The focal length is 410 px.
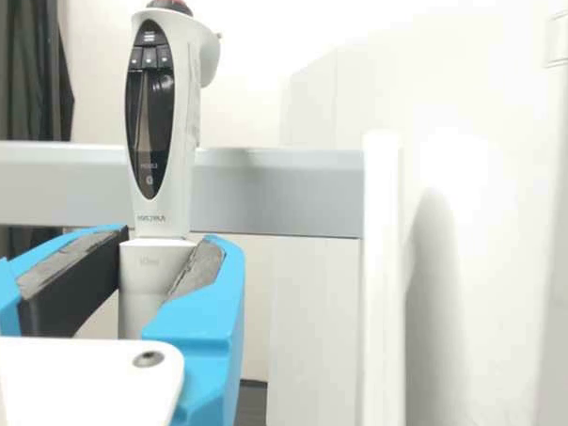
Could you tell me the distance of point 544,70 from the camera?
0.619 ft

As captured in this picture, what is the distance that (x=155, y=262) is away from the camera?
12.6 cm

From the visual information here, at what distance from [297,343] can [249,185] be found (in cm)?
25.9

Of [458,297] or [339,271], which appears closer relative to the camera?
[458,297]

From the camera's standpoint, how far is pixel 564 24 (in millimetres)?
181

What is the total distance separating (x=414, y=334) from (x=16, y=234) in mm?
1037

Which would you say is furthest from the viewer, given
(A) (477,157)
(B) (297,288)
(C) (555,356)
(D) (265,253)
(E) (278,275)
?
(D) (265,253)

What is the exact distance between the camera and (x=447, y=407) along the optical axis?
0.242 m

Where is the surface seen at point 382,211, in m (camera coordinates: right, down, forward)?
(0.054, -0.001, 0.223)

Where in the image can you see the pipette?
(165, 215)

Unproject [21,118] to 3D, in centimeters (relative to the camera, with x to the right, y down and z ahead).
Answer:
(-63.9, -23.2, 100.3)

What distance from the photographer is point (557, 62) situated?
184mm

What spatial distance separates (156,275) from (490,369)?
0.594 feet

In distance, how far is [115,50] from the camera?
3.547ft

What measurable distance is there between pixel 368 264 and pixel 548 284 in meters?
0.082

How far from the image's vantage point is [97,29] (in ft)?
3.542

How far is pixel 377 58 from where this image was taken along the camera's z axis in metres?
0.308
